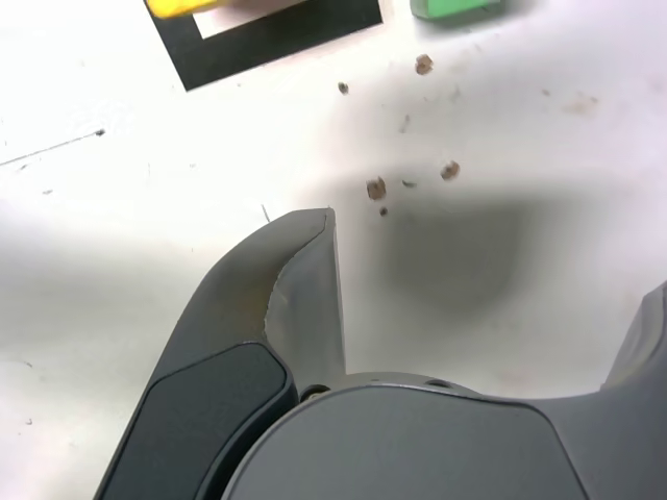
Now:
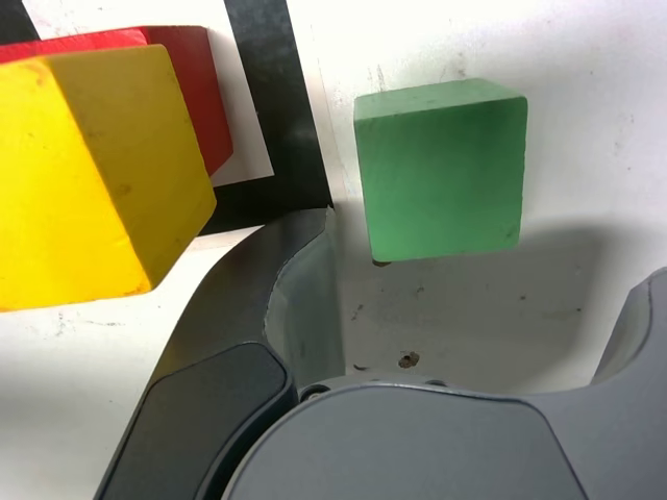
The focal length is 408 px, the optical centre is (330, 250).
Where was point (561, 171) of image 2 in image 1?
out of view
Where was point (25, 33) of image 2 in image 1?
out of view
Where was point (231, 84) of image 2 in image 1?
out of view
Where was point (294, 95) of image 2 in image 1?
out of view
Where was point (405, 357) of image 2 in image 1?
[447, 168]
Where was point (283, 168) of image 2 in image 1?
out of view
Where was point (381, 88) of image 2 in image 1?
out of view
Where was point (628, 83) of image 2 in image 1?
out of view
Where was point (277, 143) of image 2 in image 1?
out of view
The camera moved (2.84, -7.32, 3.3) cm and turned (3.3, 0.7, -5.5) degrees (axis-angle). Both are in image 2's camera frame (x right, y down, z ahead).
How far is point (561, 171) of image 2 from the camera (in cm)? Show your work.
Same point in image 1: out of view, so can't triangulate
Depth by eye ~ 14.0 cm
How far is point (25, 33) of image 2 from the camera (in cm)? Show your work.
Same point in image 1: out of view, so can't triangulate
Depth by eye ~ 12.9 cm
